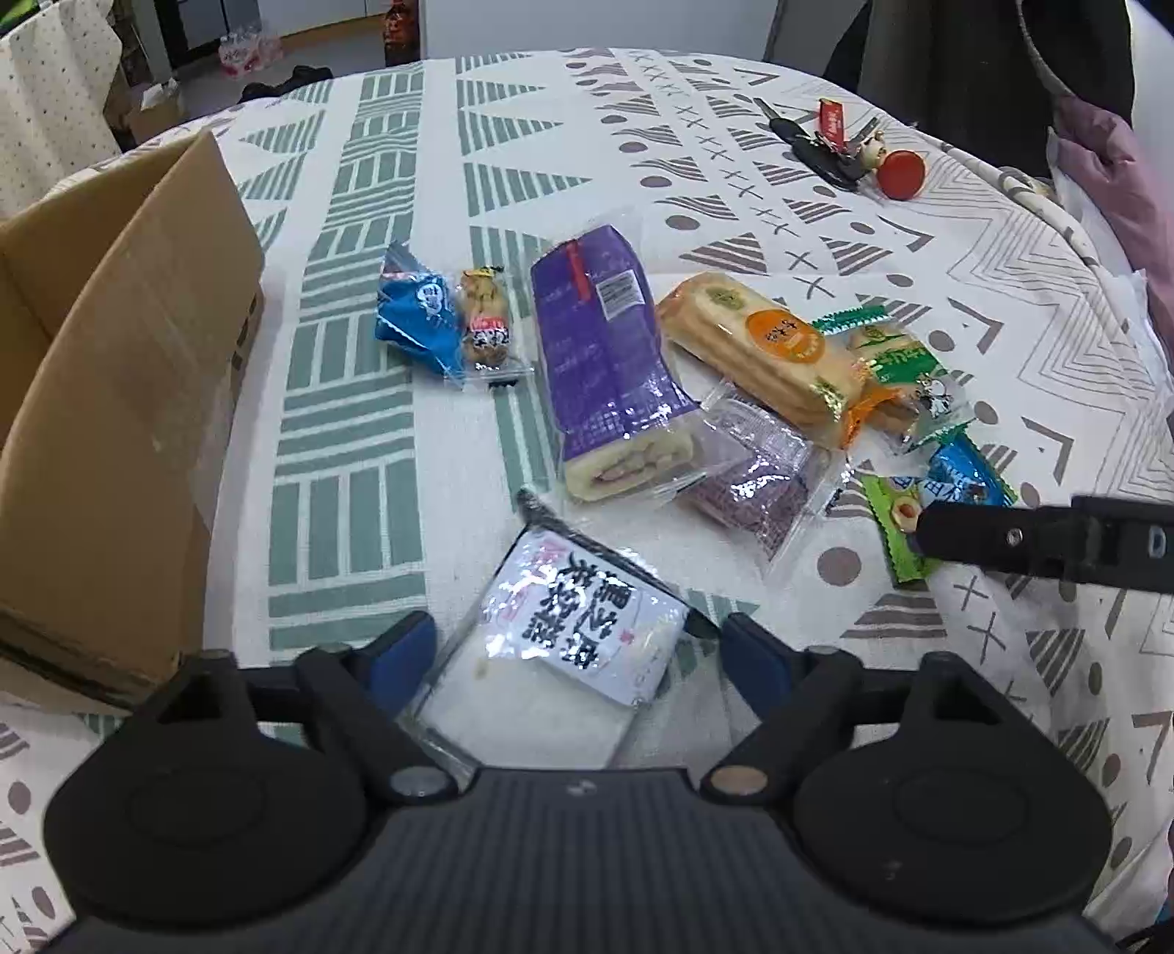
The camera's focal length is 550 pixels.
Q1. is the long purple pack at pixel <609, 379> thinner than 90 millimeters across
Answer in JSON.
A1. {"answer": true}

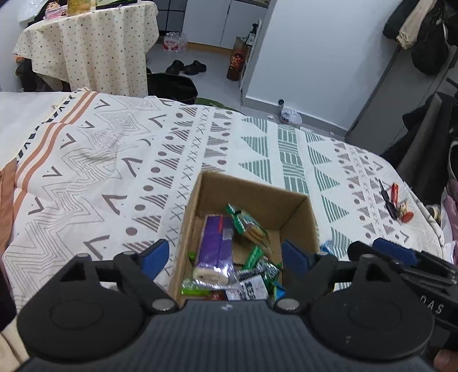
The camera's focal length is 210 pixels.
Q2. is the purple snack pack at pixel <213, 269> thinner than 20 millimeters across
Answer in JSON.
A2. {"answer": false}

